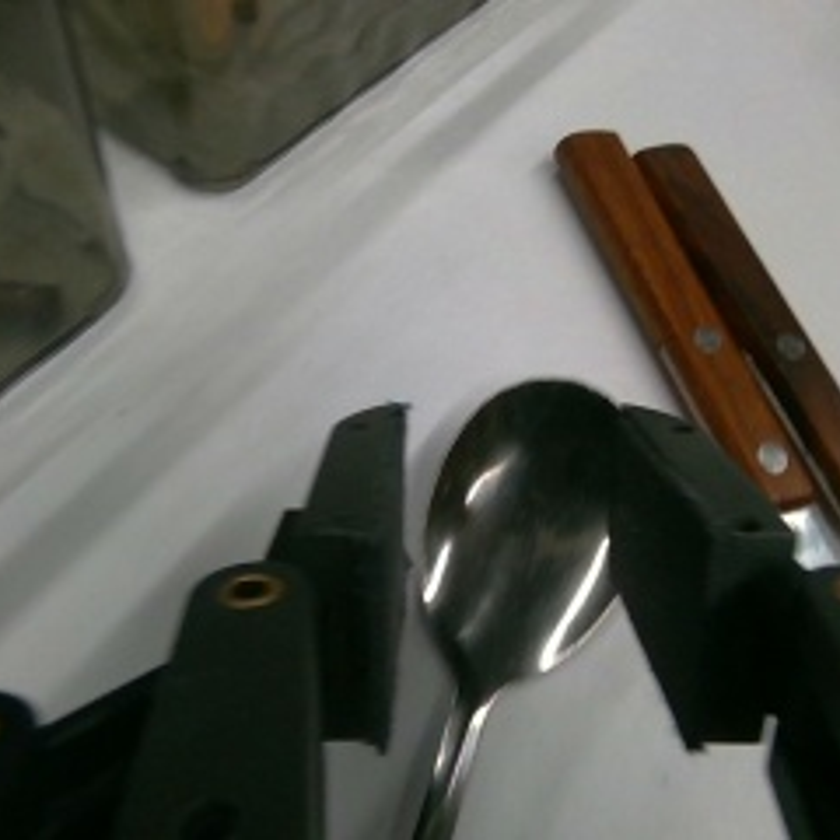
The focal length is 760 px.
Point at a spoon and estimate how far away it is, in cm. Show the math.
Position in the image: (519, 593)
Opposite edges: (426, 608), (604, 614)
Span in the image = √((604 − 426)² + (614 − 608)²) = 178 px
True span ≈ 2.5 cm
Depth = focal length × true span / span in the image = 760 × 2.5 / 178 = 10.7 cm
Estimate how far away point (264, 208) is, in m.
0.164
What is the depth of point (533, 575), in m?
0.105
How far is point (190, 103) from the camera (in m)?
0.144
